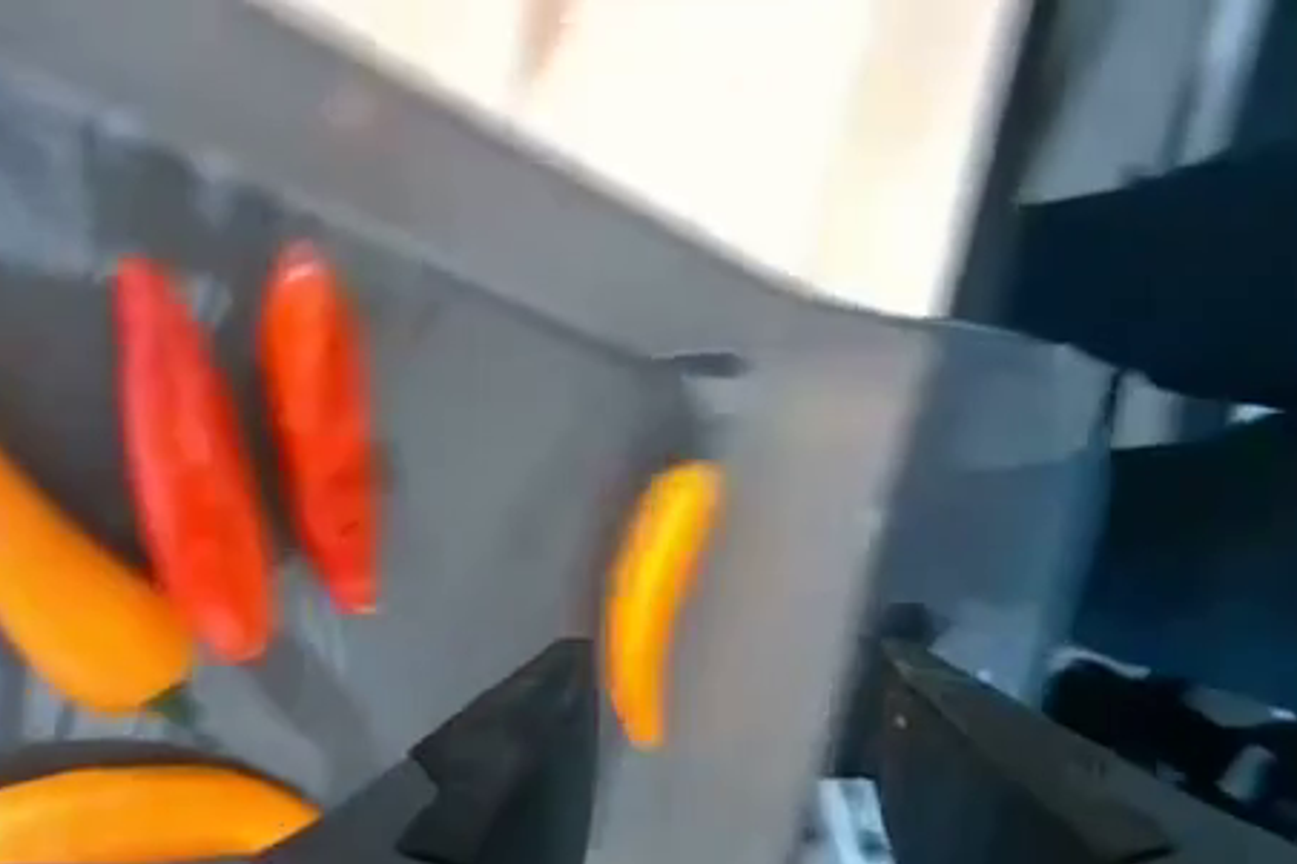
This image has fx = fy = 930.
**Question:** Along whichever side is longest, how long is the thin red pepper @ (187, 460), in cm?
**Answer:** 6.2 cm

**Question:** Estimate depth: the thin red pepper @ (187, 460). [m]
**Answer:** 0.135 m

